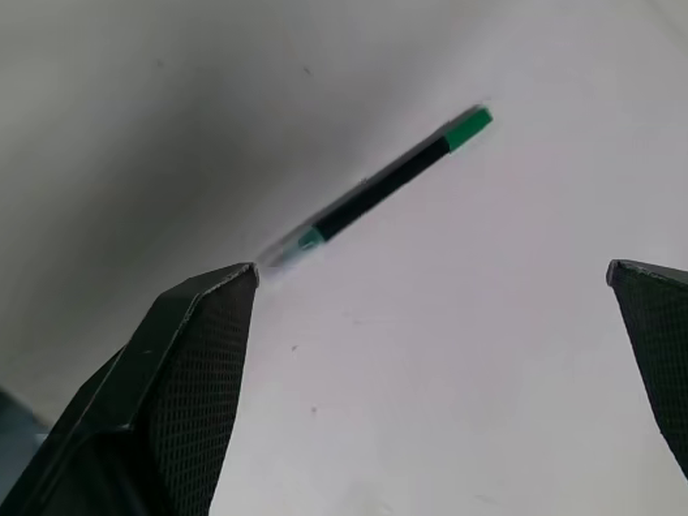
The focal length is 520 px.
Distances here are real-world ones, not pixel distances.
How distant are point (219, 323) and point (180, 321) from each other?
0.012 metres

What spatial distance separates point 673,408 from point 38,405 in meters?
0.224

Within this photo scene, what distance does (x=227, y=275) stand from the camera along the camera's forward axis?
90 mm

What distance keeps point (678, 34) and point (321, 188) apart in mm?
298

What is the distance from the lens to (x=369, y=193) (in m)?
0.261

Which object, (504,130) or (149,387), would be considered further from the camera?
(504,130)

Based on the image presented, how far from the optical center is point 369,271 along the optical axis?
0.847 ft

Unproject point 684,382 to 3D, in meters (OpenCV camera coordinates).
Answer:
(0.053, 0.019, 0.078)

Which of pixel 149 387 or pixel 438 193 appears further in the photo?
pixel 438 193

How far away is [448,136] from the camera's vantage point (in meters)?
0.276

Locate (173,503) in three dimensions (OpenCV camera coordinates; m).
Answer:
(-0.021, 0.031, 0.065)

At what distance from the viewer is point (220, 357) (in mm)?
82

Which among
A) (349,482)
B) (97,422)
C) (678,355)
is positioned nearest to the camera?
(97,422)

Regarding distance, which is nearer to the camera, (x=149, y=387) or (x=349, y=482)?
(x=149, y=387)

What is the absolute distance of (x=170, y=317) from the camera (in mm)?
72

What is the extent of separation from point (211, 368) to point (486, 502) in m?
0.233

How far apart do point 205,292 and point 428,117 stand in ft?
0.732

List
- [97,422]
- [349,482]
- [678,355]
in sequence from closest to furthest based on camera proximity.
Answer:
1. [97,422]
2. [678,355]
3. [349,482]

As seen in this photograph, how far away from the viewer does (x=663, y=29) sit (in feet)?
1.144

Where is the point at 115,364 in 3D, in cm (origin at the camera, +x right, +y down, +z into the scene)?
(-2.8, 1.3, 6.5)

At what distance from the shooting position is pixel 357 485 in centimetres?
24.8

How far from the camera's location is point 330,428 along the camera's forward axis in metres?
0.245
